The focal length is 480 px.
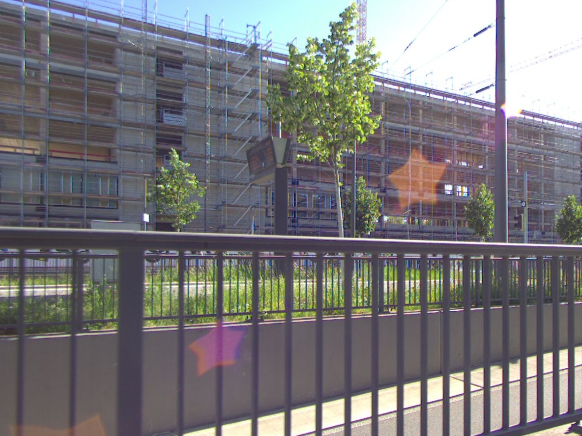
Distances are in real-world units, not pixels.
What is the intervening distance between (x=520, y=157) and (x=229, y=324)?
208 ft

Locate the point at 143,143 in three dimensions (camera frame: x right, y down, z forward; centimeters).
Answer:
(-1252, -612, 4372)

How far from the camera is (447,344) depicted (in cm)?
899

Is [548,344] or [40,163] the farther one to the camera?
[40,163]

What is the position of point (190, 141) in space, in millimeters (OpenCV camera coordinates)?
(-8851, -6558, 45371)

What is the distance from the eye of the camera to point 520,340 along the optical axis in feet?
32.6

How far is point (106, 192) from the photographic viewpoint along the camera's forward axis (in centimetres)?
4057

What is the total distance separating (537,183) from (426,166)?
759 inches

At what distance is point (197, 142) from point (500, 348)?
39.3 m

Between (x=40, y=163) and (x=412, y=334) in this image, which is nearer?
(x=412, y=334)

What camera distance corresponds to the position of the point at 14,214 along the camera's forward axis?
37872mm

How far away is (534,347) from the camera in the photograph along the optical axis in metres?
10.2

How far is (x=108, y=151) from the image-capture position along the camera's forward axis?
50.4 metres

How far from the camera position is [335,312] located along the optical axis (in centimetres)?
837

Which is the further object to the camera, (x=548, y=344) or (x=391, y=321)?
(x=548, y=344)

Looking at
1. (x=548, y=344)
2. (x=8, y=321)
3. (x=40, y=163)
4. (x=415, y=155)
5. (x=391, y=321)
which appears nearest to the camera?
(x=8, y=321)

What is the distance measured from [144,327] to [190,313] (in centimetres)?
65

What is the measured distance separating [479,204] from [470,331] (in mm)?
24249

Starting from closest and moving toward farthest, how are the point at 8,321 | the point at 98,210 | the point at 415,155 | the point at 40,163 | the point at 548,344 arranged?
the point at 8,321
the point at 548,344
the point at 40,163
the point at 98,210
the point at 415,155

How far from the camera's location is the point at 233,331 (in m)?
7.40

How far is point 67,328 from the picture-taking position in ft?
21.3

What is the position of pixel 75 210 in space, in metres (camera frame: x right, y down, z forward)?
(-17.19, -0.47, 41.20)

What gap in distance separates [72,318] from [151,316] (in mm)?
1005
